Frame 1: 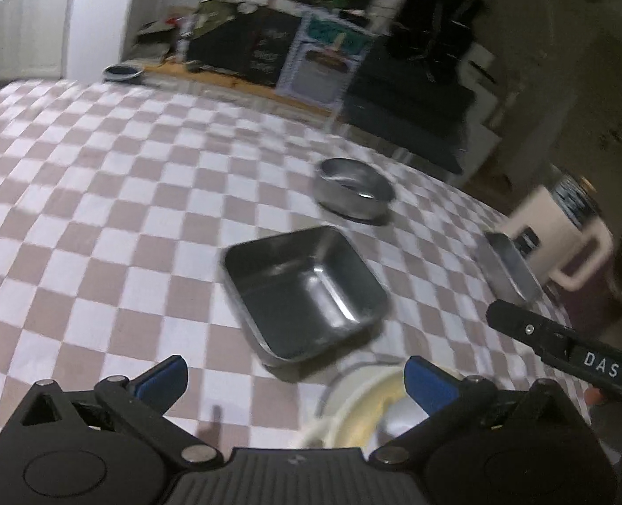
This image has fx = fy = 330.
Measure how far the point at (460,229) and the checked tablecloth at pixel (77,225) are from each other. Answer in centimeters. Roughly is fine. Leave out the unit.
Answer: 56
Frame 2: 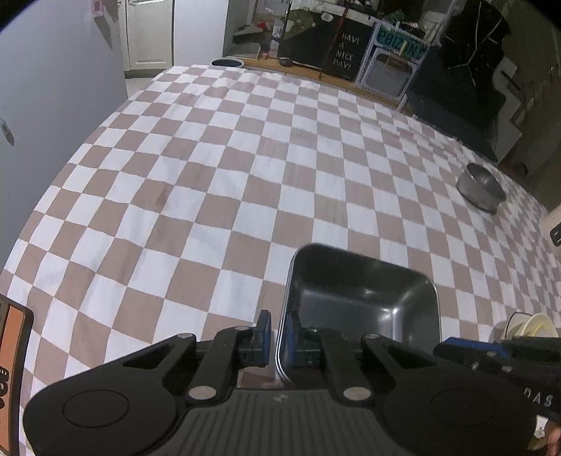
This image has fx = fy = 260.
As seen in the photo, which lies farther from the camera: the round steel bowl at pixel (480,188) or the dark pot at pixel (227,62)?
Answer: dark pot
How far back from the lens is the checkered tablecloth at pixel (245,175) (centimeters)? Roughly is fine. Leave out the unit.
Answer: 28
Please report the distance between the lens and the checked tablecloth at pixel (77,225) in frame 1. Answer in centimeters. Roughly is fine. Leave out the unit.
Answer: 25
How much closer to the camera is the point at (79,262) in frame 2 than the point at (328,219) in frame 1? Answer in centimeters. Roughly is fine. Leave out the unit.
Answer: 20
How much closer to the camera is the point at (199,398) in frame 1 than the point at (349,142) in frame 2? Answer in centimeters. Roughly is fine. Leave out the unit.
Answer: 14
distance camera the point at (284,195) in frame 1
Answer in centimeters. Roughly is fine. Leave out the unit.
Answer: 40
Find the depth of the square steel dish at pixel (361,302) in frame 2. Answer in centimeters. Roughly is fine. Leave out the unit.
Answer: 23
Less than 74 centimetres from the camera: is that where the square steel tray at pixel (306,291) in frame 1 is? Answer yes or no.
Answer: yes
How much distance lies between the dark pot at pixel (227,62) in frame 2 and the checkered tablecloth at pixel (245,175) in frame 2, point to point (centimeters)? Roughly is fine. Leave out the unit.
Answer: 179
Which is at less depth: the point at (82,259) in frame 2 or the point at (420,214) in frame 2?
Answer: point at (82,259) in frame 2
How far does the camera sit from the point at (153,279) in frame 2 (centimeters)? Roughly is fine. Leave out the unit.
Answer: 20
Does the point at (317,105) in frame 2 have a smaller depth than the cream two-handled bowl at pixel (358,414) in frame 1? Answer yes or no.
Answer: no
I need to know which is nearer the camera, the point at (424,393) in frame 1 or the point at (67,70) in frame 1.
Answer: point at (424,393) in frame 1
